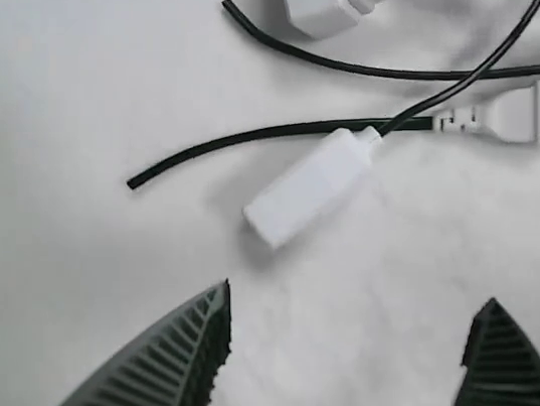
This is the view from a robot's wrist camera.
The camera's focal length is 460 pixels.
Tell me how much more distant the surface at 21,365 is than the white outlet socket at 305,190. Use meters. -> Roughly 0.029 metres farther from the camera.
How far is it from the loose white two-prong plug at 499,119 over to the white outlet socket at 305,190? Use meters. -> The distance is about 0.064 metres.
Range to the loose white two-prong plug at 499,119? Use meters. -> The depth is 0.148 metres.
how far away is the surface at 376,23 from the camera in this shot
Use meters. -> Approximately 0.149 metres.
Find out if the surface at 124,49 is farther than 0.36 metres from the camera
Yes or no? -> No.
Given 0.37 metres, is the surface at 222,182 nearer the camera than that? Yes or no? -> Yes.
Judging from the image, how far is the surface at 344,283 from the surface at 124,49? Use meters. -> They're about 0.111 metres apart.
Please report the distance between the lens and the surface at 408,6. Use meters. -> The surface at 408,6 sits about 0.147 metres away.
